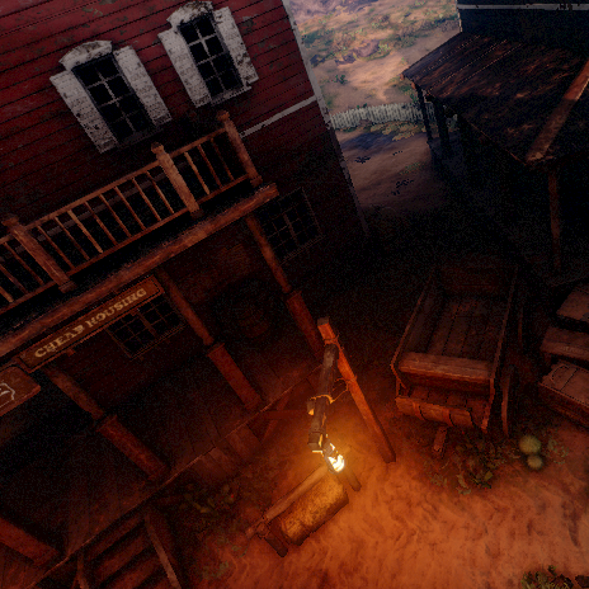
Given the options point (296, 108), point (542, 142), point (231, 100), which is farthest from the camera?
point (296, 108)

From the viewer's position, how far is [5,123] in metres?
7.20

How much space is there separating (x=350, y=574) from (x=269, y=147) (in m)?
8.17

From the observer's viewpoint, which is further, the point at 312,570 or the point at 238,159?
the point at 312,570

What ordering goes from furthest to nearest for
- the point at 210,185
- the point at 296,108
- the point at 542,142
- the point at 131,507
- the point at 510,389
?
1. the point at 296,108
2. the point at 131,507
3. the point at 210,185
4. the point at 510,389
5. the point at 542,142

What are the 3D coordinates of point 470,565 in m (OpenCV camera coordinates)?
(2.43, 3.70, 5.57)

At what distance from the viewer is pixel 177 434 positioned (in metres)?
8.48

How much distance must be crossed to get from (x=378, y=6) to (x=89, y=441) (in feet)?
140

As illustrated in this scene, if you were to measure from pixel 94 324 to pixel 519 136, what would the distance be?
716 centimetres

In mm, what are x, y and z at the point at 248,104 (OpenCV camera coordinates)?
(-959, -4094, 8640)

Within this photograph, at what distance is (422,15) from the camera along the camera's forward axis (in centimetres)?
3113

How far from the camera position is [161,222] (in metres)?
5.79

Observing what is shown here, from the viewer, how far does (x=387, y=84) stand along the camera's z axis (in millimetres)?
25949

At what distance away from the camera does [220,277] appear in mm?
9871

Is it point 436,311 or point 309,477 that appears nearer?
point 309,477

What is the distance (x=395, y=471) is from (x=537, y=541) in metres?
2.26

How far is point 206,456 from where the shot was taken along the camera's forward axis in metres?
7.91

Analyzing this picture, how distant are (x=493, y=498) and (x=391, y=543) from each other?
168cm

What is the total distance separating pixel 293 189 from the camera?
9807 millimetres

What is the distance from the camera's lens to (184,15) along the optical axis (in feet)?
24.7

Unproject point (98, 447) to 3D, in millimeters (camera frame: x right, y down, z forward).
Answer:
(-4038, 3164, 9188)

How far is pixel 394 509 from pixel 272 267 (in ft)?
14.6

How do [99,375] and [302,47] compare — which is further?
[99,375]
